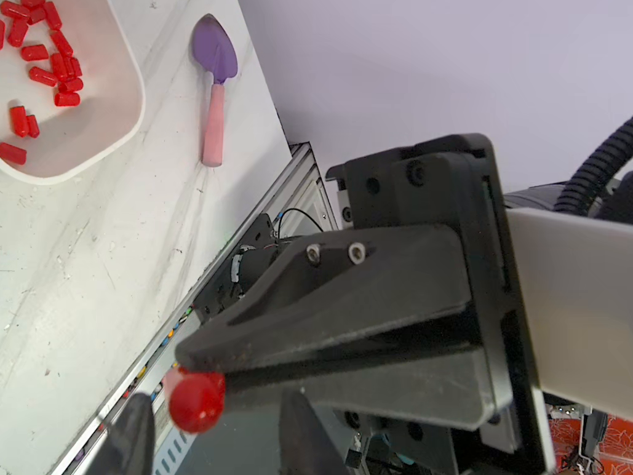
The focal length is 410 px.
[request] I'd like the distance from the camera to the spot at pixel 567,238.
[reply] 136 mm
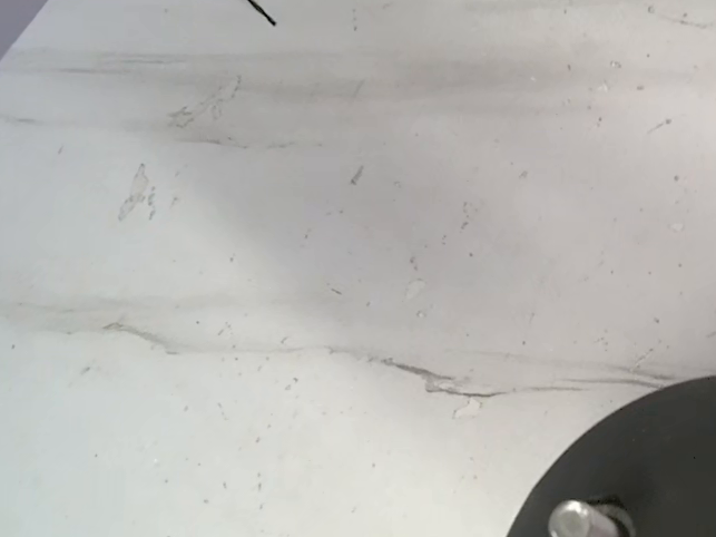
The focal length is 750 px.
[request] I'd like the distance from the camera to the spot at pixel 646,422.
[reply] 133 mm
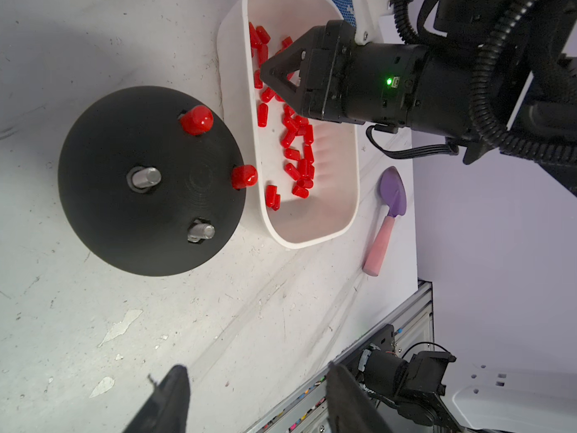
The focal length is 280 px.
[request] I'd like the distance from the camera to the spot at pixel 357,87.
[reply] 233 mm
